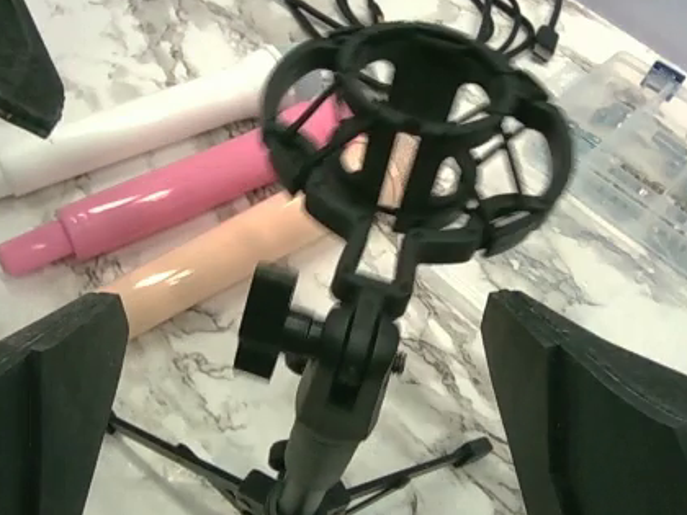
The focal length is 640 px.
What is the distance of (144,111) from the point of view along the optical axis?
38.9 centimetres

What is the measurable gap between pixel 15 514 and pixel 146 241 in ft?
0.93

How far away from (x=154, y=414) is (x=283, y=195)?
0.451ft

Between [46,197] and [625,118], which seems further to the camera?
[625,118]

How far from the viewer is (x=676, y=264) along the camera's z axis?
0.43 m

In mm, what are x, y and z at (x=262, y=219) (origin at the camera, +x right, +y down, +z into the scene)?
(-45, -21, 353)

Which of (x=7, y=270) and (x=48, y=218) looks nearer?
(x=7, y=270)

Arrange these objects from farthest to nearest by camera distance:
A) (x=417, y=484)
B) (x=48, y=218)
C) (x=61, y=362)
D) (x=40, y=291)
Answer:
(x=48, y=218), (x=40, y=291), (x=417, y=484), (x=61, y=362)

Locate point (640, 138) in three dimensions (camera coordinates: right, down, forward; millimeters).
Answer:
(226, -91, 486)

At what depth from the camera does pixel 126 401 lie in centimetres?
31.8

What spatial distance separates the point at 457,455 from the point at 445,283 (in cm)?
10.8

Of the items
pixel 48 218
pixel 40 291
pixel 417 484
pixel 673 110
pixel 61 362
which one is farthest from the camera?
pixel 673 110

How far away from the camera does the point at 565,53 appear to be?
0.56 meters

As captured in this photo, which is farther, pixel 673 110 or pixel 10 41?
pixel 673 110

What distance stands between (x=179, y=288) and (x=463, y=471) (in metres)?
0.17

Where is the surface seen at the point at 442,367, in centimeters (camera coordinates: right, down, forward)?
(5.5, 6.0, 35.9)

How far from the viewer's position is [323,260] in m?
0.39

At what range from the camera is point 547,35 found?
1.820ft

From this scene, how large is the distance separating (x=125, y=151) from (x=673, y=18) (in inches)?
19.32

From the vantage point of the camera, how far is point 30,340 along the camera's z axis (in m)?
0.11

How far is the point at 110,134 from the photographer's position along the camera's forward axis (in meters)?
0.38

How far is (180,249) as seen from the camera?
0.34 metres

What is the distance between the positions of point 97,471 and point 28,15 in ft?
0.70
